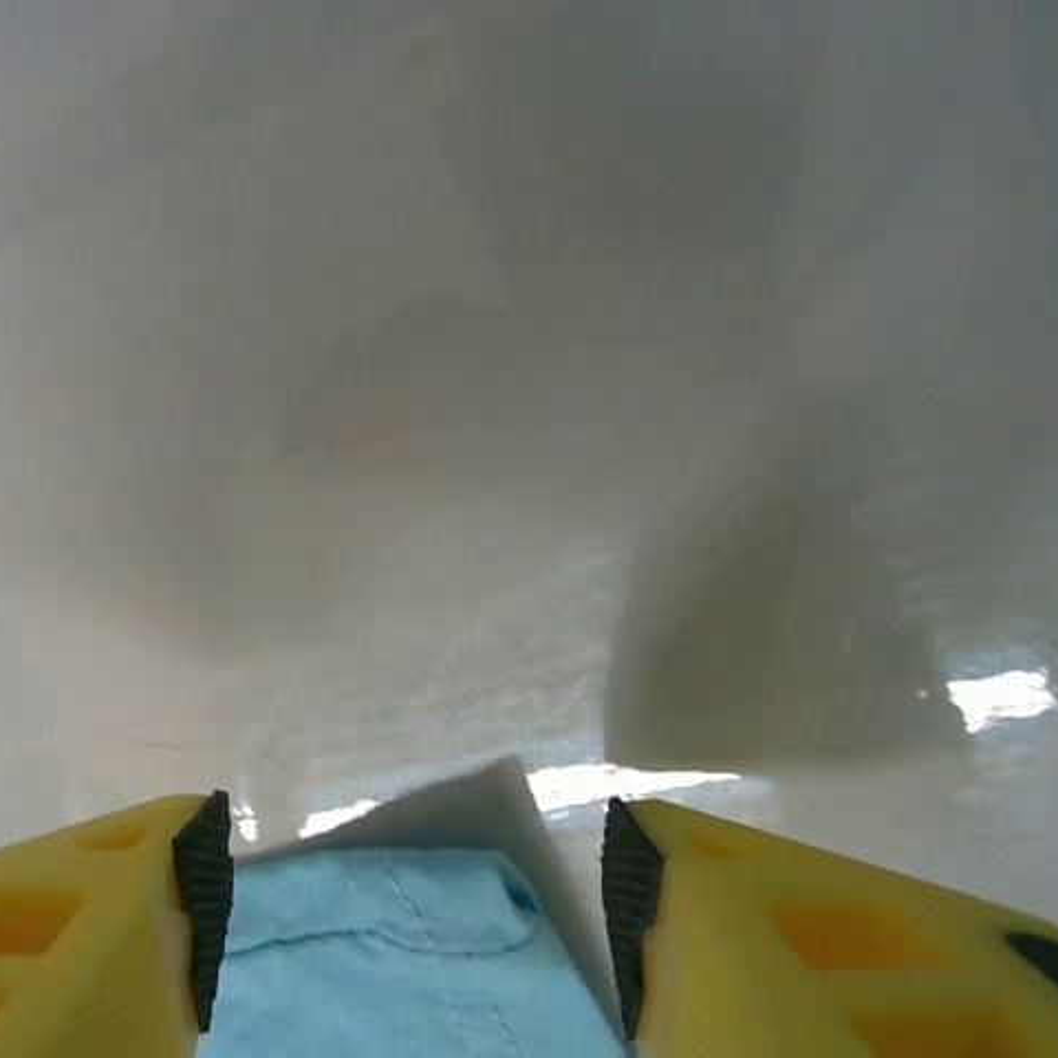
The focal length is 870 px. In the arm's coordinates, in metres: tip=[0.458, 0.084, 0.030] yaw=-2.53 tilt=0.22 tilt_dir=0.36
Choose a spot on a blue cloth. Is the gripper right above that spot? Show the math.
Blue cloth: pixel (393, 955)
Where the gripper would land: (438, 767)
Gap right in the picture ~ -0.006 m
Gap up in the picture ~ -0.034 m
Picture right, in the arm's axes = (cos(yaw), sin(yaw)) = (cos(-2.53), sin(-2.53)) = (-0.819, -0.574)
Picture up, in the arm's axes = (-sin(yaw), cos(yaw)) = (0.574, -0.819)
Move = gap right * picture right + gap up * picture up = -0.006 * (-0.819, -0.574) + (-0.034) * (0.574, -0.819) = (-0.015, 0.031) m
New position = tip + move = (0.458, 0.084) + (-0.015, 0.031) = (0.443, 0.115) m
Distance to move = sqrt((-0.015)**2 + 0.031**2) = 0.034 m
Lined up (within 0.02 m)? 0.034 >= 0.02, so no
